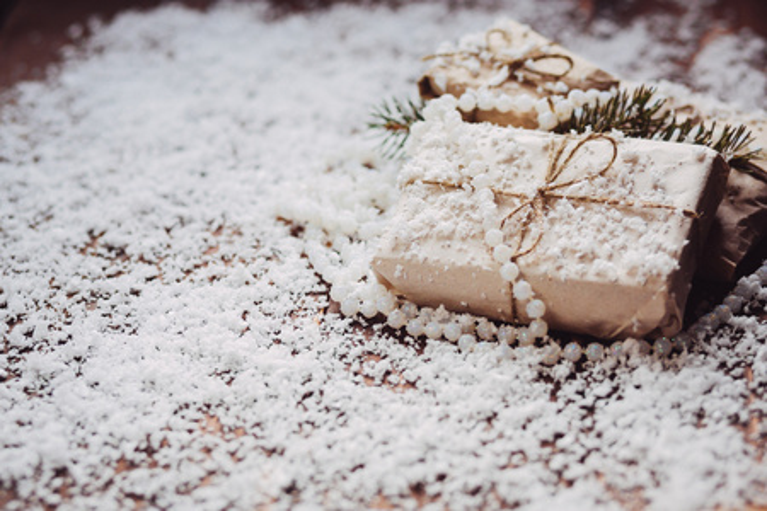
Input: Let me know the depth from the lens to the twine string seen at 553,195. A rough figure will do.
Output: 52 centimeters
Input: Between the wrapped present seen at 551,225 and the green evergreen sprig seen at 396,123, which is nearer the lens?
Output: the wrapped present
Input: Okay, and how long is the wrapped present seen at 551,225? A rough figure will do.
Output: 16 centimeters
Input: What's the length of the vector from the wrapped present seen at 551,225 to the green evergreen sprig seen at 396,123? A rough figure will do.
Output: 13 centimeters
